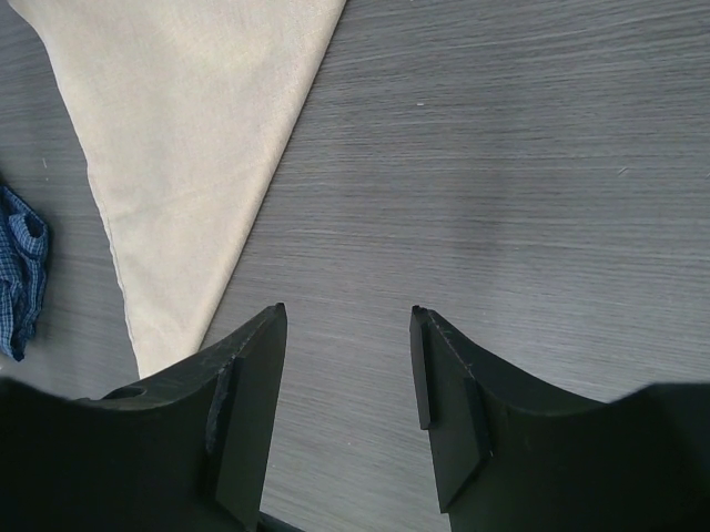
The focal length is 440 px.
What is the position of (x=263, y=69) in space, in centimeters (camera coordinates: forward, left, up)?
(32.8, 7.1, 14.9)

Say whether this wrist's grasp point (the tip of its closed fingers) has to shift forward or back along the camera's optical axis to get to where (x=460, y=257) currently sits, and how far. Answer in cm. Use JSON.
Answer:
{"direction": "forward", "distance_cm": 13.7}

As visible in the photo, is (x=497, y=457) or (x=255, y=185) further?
(x=255, y=185)

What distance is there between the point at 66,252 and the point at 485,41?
48.9 cm

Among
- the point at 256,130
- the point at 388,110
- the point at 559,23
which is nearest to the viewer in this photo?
the point at 559,23

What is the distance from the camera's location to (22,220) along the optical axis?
47.3 cm

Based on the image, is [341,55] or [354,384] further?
[354,384]

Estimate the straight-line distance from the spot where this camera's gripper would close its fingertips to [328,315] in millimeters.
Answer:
196

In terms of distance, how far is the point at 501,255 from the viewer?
274 millimetres

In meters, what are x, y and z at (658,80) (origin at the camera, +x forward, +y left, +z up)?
(0.221, -0.155, 0.095)

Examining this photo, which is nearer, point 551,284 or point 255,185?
point 551,284

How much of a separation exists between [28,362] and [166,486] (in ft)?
2.212

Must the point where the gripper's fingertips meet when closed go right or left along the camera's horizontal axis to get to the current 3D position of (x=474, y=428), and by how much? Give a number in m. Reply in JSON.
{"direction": "right", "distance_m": 0.023}

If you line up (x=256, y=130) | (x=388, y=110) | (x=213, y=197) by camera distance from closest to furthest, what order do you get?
(x=388, y=110)
(x=256, y=130)
(x=213, y=197)

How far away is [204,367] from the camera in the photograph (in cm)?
8.9

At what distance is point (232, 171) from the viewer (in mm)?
360

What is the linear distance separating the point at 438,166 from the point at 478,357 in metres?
0.205

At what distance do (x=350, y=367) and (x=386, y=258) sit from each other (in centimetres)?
9.5

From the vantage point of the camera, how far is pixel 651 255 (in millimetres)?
237

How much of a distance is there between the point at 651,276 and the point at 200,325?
36.1cm

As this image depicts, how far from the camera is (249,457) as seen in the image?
10.1 centimetres

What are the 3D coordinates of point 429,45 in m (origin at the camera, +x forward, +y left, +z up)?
(0.270, -0.046, 0.137)

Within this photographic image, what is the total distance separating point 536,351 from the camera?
0.275m

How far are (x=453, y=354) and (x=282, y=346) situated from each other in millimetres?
64

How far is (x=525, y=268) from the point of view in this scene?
0.269m

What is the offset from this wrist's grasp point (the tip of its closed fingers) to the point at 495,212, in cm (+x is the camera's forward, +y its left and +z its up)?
(12.2, -8.9, 5.1)

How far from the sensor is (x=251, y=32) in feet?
1.073
